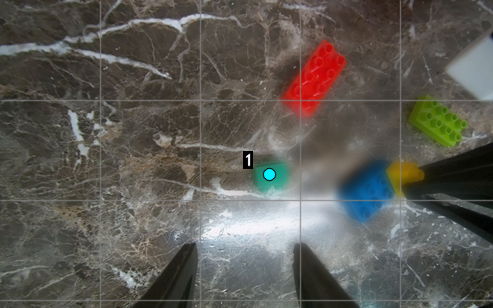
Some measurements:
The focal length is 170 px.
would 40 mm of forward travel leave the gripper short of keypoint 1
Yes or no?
yes
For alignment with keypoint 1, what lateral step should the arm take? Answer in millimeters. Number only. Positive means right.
+24
